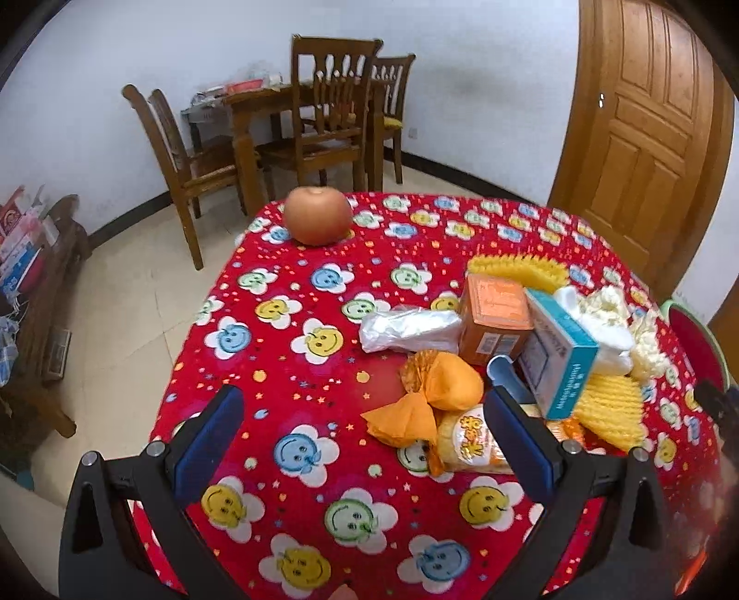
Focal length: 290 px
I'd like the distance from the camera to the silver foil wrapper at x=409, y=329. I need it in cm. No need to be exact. Roughly 19 cm
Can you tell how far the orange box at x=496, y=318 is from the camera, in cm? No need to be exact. Roughly 17 cm
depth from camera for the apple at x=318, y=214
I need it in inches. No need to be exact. Roughly 11 in
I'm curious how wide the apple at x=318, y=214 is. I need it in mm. Roughly 75 mm
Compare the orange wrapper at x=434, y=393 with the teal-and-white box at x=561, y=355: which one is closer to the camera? The teal-and-white box
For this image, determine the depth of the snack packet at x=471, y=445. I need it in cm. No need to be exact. Roughly 13 cm
